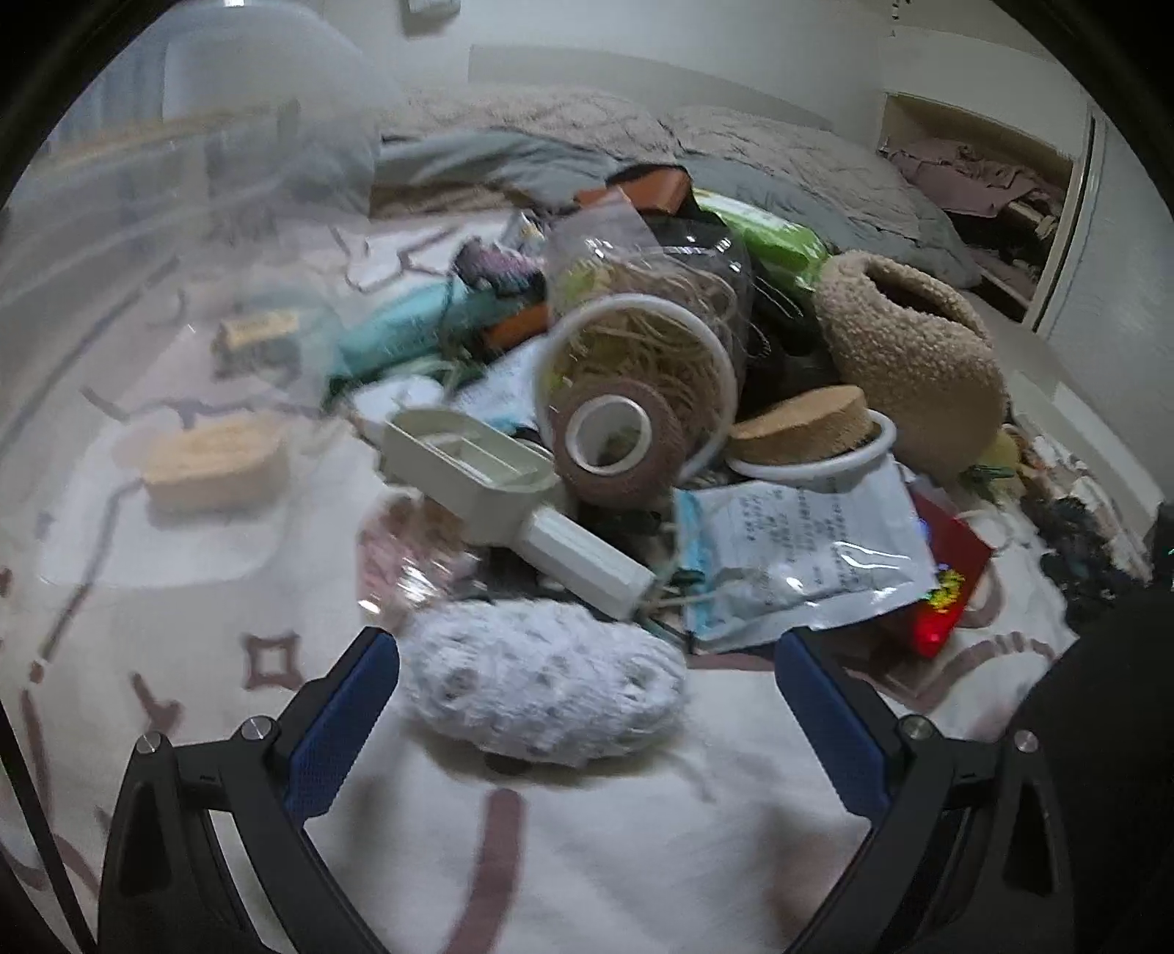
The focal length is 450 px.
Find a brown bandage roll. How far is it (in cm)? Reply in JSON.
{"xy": [617, 435], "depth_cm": 15.5}
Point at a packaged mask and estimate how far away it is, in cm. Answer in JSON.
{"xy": [833, 551], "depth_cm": 14.6}
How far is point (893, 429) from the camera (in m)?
0.156
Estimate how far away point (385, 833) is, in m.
0.093
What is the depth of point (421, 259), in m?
0.408
